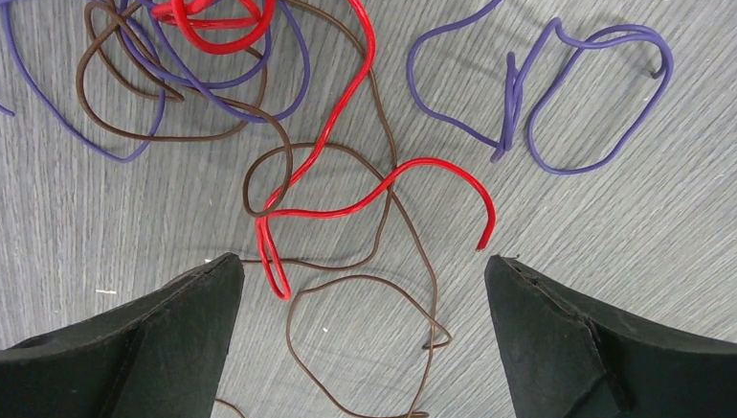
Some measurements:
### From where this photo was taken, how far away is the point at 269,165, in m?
About 0.17m.

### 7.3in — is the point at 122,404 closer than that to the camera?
Yes

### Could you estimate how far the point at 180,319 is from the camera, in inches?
Its depth is about 4in.

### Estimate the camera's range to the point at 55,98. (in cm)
It's about 16cm away.

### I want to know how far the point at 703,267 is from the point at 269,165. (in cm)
It's about 20cm.

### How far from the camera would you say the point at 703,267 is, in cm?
19cm, roughly.

